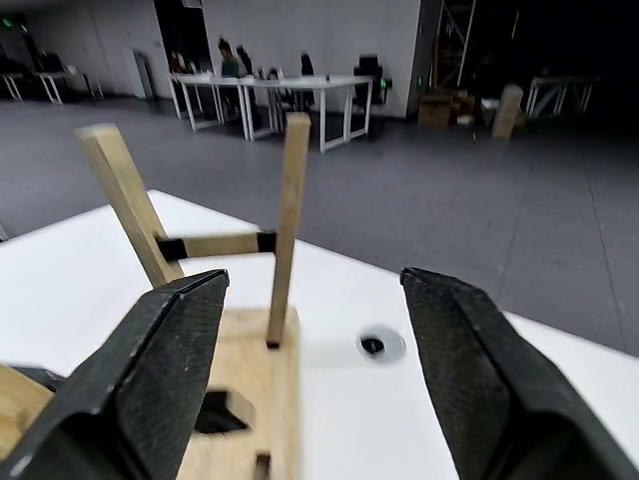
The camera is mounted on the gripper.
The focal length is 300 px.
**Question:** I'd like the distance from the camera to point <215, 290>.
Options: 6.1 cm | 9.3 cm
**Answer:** 9.3 cm

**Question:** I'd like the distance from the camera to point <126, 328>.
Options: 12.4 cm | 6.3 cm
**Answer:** 6.3 cm

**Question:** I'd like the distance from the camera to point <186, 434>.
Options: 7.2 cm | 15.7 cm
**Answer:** 7.2 cm

